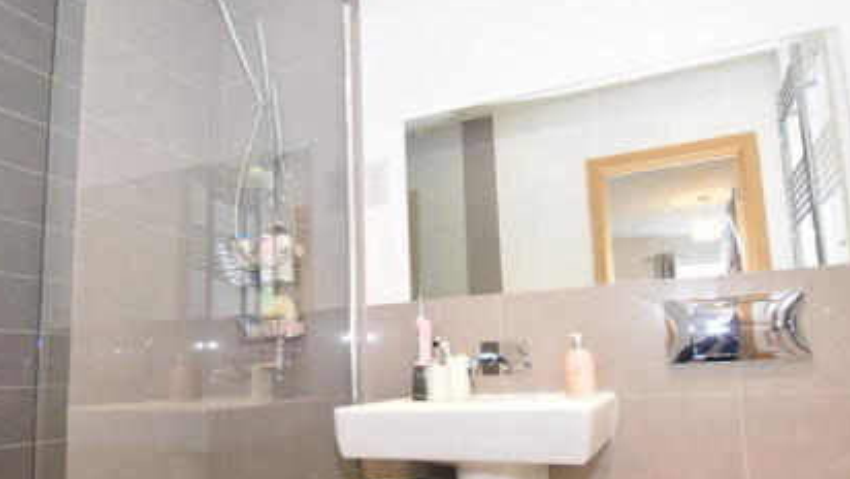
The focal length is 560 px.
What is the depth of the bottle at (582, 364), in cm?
145.0
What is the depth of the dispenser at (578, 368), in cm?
145.0
